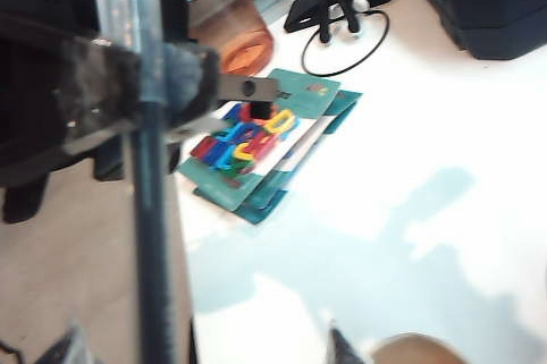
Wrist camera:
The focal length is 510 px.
[INFO] gripper aim correction toward the pen located at 152,240: Left by 9 millimeters; up by 16 millimeters.
[INFO] gripper advance to level with the pen located at 152,240: 8 millimeters.
